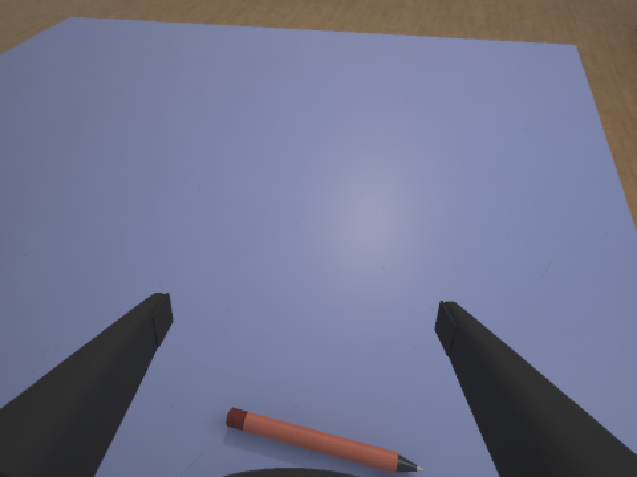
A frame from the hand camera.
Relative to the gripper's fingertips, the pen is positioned 0.9 centimetres to the right, 10.2 centimetres down and 1.7 centimetres forward.
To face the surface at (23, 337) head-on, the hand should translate 21.1 centimetres to the left and 9.4 centimetres down.
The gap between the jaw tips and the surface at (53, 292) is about 25.4 centimetres.
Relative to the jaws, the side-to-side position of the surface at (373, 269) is 5.4 centimetres to the right.
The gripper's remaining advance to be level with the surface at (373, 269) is 13.5 centimetres.
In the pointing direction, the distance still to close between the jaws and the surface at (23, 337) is 9.2 centimetres.
